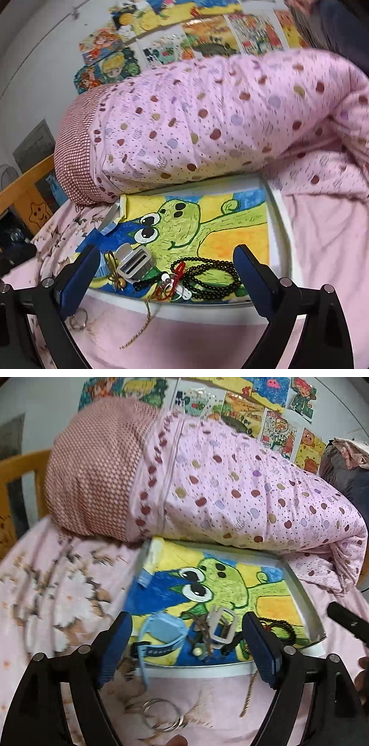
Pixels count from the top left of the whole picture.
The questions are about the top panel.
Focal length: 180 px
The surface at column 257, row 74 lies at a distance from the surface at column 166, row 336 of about 39.9 centimeters.
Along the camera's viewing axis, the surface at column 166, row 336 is 15.2 centimeters out.
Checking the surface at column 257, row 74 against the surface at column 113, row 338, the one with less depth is the surface at column 113, row 338.
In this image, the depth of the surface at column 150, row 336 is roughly 15.4 centimeters.
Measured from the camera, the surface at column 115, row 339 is 15.1 centimeters away.
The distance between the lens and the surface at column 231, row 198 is 33.6 centimeters.
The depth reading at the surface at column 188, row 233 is 29.8 centimeters.
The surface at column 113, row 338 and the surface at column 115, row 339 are 0.4 centimeters apart.
